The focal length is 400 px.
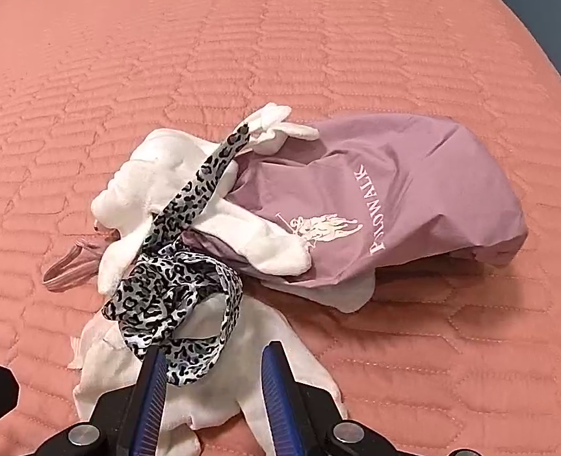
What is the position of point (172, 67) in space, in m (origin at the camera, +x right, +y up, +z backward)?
(-0.098, 0.157, -0.358)

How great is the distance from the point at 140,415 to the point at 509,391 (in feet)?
0.566

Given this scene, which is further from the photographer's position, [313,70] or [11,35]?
[11,35]

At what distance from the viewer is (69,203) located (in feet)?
0.893

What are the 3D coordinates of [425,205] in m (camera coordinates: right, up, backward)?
(0.055, 0.009, -0.145)

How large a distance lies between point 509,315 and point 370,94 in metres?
0.189

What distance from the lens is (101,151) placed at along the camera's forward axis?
30.0 centimetres

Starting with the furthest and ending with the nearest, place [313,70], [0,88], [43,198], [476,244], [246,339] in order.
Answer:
1. [0,88]
2. [313,70]
3. [43,198]
4. [246,339]
5. [476,244]

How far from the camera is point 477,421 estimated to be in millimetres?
159

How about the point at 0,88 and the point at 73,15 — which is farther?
the point at 73,15

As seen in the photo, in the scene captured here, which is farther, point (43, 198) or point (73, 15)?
point (73, 15)

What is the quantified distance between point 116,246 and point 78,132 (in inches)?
8.03

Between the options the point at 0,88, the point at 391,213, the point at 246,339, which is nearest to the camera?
the point at 391,213

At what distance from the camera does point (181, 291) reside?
0.158 m

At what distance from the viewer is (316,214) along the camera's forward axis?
0.583 feet

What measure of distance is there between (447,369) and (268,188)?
0.405ft

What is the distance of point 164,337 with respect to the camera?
0.486 ft

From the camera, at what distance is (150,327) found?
5.83 inches

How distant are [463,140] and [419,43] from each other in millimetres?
227

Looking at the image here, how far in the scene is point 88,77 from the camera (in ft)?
1.262

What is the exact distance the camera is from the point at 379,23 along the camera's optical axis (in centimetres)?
36.4

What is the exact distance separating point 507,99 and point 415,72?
8.1cm

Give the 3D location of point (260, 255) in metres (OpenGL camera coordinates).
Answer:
(-0.008, -0.012, -0.167)
